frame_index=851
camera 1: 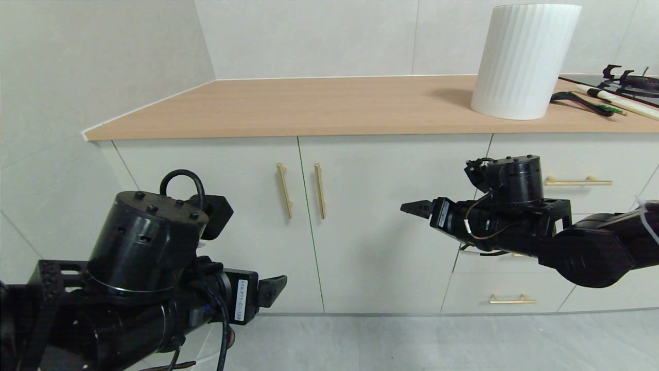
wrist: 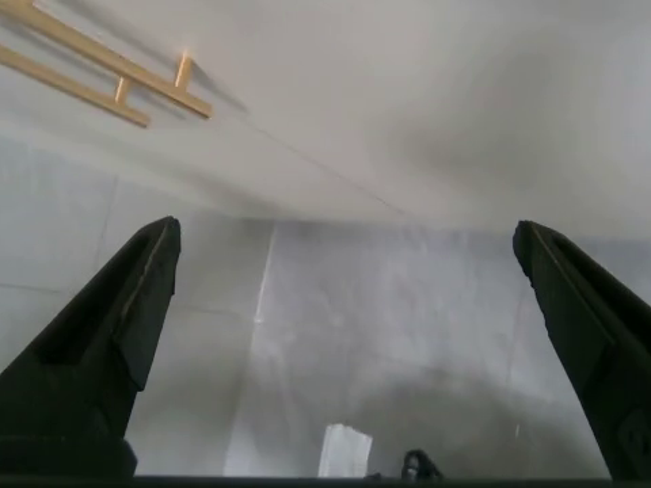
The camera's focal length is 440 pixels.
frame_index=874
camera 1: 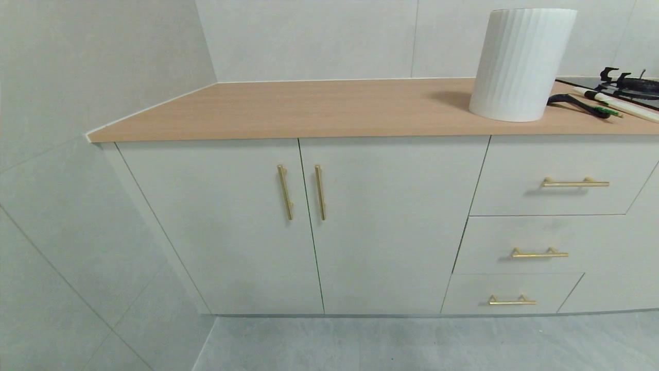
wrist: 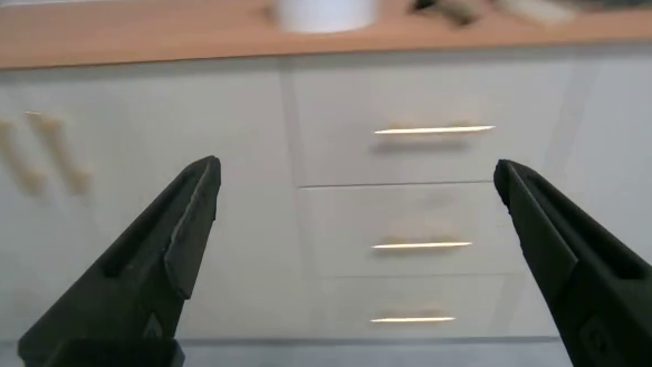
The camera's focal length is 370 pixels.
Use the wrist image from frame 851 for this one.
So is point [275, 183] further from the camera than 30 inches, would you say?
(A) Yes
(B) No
(B)
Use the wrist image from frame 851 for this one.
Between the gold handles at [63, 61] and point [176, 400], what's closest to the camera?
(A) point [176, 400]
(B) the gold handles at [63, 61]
(B)
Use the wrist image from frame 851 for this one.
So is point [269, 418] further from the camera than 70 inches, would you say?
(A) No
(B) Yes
(A)
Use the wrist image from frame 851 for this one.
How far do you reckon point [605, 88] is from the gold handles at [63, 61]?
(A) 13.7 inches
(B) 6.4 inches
(A)
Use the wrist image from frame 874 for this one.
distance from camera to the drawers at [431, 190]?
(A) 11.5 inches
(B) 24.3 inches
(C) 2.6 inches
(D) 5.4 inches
(B)
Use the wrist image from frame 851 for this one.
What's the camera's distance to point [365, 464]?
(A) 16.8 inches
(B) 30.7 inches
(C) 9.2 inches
(B)
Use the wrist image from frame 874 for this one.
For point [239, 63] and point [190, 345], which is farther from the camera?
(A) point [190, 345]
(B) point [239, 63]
(A)
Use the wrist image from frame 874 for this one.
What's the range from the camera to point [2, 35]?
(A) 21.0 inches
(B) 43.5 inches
(A)
